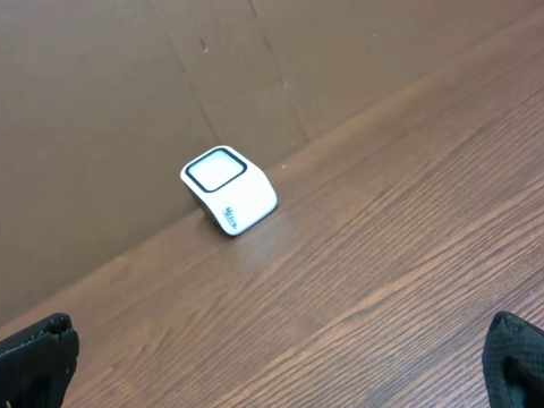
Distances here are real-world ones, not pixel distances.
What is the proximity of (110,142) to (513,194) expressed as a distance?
530mm

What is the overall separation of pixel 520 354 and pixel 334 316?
0.246 meters

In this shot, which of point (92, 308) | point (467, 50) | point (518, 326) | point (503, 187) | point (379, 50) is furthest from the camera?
point (467, 50)

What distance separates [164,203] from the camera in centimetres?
62.6

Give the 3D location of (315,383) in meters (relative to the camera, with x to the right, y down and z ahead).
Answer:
(0.032, 0.134, 0.274)

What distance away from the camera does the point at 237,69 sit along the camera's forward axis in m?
0.595

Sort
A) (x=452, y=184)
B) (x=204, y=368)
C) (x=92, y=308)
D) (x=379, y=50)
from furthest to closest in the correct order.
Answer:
(x=379, y=50) > (x=92, y=308) > (x=452, y=184) > (x=204, y=368)

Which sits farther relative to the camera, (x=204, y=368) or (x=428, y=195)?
(x=428, y=195)

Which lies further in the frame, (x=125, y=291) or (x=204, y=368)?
(x=125, y=291)

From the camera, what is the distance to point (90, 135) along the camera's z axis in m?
0.548

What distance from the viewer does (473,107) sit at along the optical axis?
0.534m

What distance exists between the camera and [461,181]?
402mm

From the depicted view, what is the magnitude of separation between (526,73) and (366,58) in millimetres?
247

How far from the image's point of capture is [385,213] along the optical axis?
411 millimetres

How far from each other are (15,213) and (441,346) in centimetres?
59.7

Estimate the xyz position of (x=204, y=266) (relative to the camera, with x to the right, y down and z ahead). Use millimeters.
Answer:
(-87, 81, 471)

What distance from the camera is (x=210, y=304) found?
402 mm

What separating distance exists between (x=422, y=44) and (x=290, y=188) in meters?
0.414

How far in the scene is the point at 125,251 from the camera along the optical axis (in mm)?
631

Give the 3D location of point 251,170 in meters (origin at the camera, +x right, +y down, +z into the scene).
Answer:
(-0.029, -0.046, 0.506)

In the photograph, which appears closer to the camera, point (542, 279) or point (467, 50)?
point (542, 279)

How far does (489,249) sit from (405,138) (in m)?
0.260

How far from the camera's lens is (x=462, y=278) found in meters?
0.300
